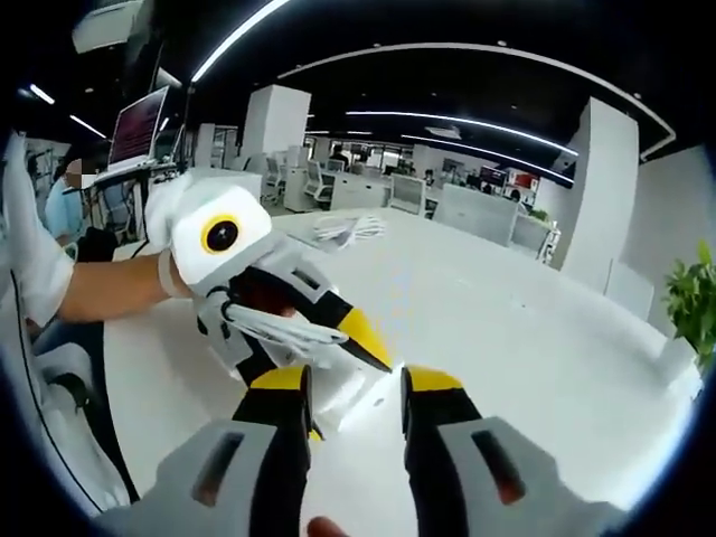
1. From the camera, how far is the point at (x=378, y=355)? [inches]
5.7 inches
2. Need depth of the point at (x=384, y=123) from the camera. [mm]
4448 millimeters
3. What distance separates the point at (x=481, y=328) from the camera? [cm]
31.7 centimeters
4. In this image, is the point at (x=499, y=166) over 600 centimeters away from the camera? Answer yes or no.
no
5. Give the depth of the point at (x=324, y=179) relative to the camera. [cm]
339.7 centimeters
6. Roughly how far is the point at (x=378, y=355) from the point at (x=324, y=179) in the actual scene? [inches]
140.5 inches
